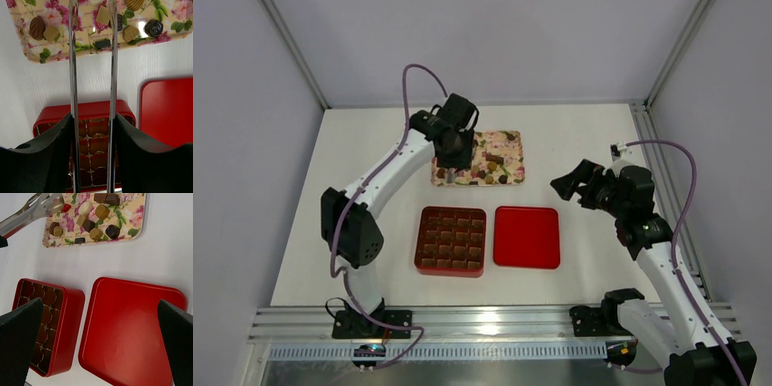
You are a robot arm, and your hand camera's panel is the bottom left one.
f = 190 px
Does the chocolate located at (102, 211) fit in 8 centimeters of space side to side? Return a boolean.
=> true
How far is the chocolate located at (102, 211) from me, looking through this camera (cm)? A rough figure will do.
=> 40 centimeters
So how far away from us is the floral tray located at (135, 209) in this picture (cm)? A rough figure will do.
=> 37 centimeters
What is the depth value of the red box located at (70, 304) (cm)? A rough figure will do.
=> 38 centimeters
